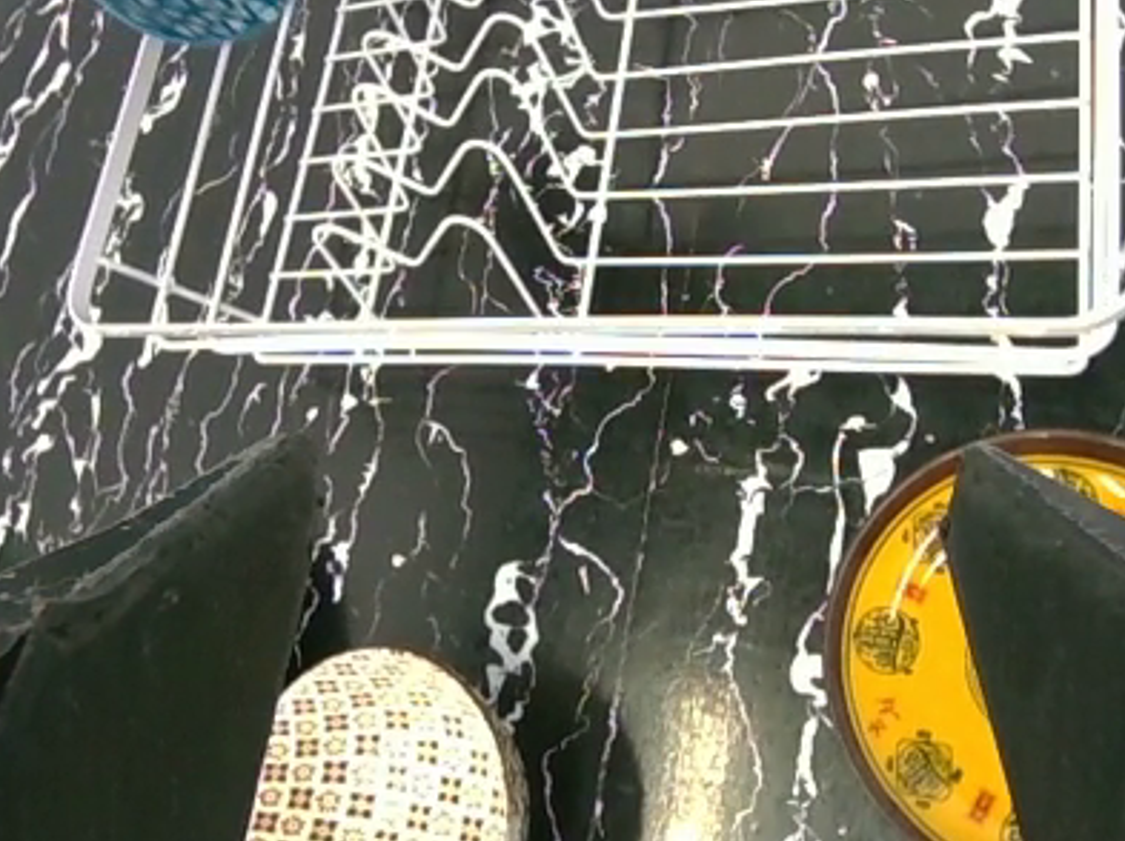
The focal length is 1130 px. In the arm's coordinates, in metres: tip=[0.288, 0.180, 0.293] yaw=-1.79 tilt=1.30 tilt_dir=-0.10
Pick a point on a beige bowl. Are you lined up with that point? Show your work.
Beige bowl: at (376, 816)
Where the gripper would land if lowered vertically: (969, 671)
Error right in the image ≈ -0.190 m
Error up in the image ≈ -0.044 m
Image right, in the arm's axes = (cos(yaw), sin(yaw)) = (cos(-1.79), sin(-1.79)) = (-0.217, -0.976)
Image up, in the arm's axes = (-sin(yaw), cos(yaw)) = (0.976, -0.217)
Move = error right × image right + error up × image up = -0.190 × (-0.217, -0.976) + (-0.044) × (0.976, -0.217) = (-0.002, 0.195) m
New position = tip + move = (0.288, 0.180) + (-0.002, 0.195) = (0.286, 0.375) m
Distance to move = √((-0.002)² + 0.195²) = 0.195 m
Lined up (within 0.02 m)? 0.195 ≥ 0.02, so no
